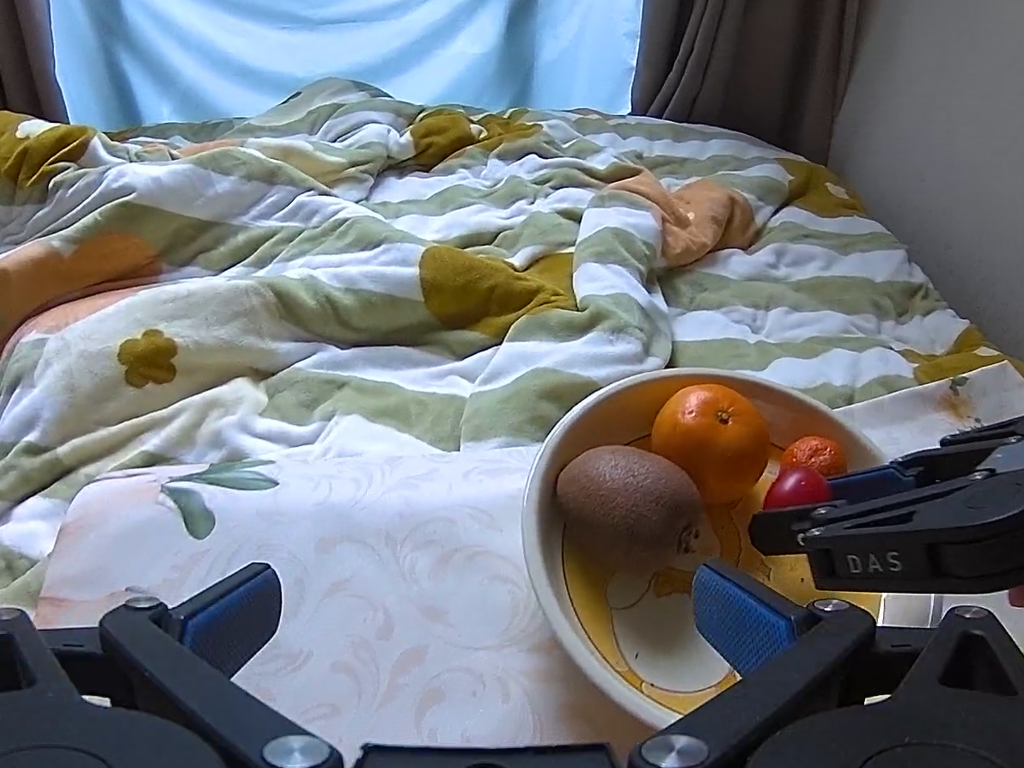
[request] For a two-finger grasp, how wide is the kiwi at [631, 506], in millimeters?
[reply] 56
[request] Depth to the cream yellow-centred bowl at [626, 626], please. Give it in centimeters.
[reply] 25.0
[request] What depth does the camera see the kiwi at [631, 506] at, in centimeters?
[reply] 24.8
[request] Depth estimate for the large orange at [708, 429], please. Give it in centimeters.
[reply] 26.9
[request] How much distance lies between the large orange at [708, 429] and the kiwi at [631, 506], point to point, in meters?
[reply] 0.054
